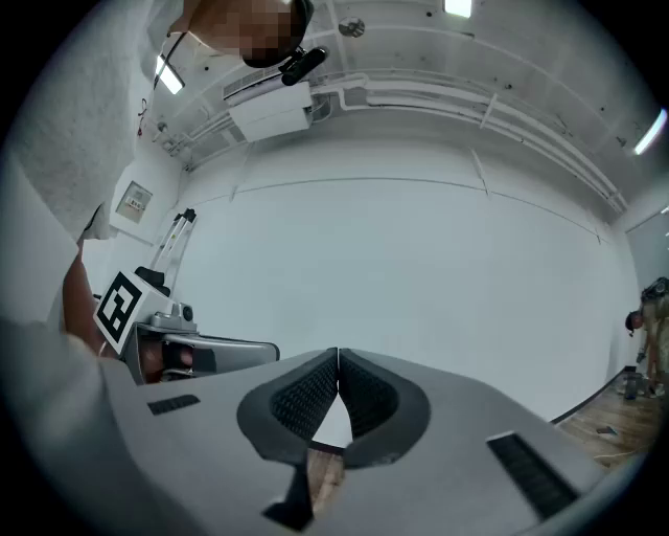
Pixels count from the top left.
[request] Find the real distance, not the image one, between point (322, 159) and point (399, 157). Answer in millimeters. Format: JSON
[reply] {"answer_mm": 695}
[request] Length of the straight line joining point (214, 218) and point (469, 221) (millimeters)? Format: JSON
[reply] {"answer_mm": 2257}
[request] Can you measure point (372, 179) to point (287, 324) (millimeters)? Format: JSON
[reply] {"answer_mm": 1206}
